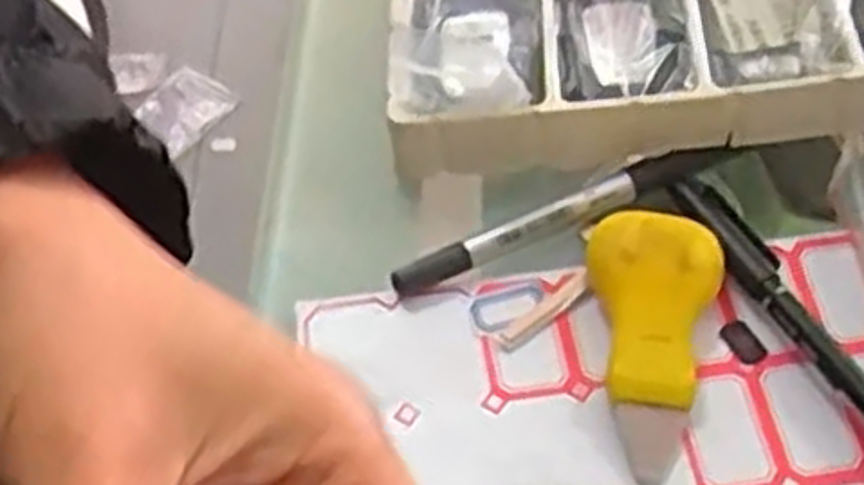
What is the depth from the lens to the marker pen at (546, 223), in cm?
37.5
